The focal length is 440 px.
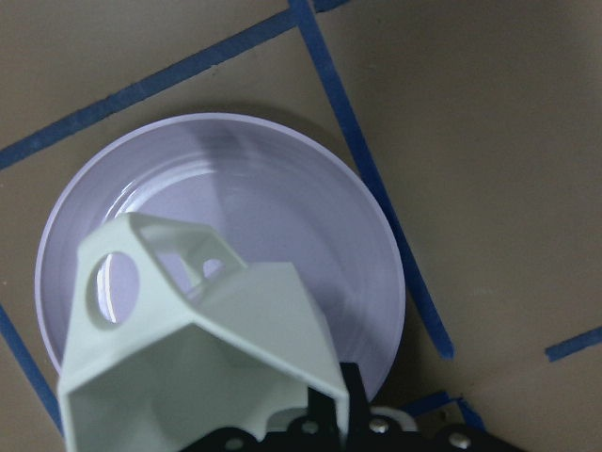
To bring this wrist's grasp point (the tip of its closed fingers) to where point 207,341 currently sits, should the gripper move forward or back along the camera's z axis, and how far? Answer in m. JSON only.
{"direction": "forward", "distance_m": 0.026}

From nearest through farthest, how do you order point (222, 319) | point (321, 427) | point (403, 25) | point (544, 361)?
point (321, 427) < point (222, 319) < point (403, 25) < point (544, 361)

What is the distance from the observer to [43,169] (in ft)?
0.815

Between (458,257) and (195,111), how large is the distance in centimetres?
17.1

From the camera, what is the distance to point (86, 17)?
0.233 meters

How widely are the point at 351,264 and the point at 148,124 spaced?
0.434 feet

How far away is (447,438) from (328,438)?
1.13 inches

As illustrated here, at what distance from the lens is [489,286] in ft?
0.842

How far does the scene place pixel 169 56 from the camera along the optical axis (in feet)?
0.773

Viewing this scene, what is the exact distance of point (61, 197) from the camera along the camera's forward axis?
236 mm

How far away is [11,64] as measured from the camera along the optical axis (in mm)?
237

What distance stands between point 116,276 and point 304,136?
0.439 ft

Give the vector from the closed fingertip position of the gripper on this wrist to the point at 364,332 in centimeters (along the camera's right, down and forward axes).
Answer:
(2.3, 0.3, 9.0)

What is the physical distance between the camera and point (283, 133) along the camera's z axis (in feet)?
0.749

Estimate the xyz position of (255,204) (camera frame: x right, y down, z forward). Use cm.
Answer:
(-2.7, -1.3, 24.6)

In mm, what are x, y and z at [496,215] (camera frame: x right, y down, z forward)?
(110, -7, 249)

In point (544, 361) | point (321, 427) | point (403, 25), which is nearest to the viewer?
point (321, 427)

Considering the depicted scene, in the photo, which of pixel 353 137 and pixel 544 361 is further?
pixel 544 361

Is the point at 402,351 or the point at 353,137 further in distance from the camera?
the point at 402,351

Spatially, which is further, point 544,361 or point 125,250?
point 544,361

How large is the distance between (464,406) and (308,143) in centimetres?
18.6

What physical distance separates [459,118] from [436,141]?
17mm

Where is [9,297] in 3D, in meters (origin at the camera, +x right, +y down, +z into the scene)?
(-0.177, 0.042, 0.262)

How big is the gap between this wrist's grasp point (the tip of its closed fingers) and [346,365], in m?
0.011

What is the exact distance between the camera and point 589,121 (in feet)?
0.788

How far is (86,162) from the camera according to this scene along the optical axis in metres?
0.247

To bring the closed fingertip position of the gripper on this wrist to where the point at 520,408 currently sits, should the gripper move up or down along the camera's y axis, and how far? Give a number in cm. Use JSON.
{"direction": "down", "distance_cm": 5.4}
